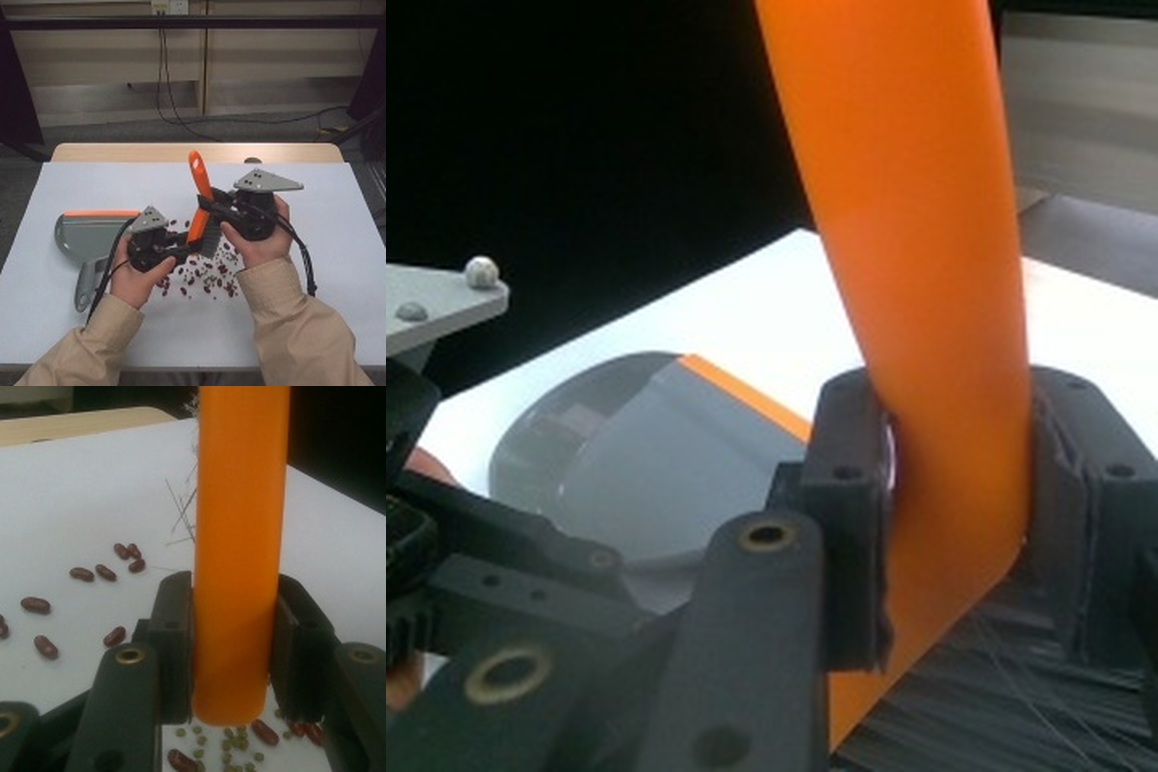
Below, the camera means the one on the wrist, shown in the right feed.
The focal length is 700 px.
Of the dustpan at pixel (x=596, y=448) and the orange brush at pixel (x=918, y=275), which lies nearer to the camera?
The orange brush
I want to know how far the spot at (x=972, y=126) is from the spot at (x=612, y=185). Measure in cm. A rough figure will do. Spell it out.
Eighty-five centimetres
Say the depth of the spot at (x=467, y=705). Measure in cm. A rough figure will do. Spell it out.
Six centimetres
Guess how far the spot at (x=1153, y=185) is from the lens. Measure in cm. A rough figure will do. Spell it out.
One hundred thirty-eight centimetres
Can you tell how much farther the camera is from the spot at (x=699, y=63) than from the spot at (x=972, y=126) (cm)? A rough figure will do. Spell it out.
Eighty-one centimetres
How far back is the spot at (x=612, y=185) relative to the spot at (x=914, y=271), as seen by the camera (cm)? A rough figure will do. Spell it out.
Seventy-nine centimetres
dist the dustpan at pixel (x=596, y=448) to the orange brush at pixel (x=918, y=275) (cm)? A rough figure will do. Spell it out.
Thirty-five centimetres
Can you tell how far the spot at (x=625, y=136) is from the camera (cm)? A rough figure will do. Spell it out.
Eighty-six centimetres
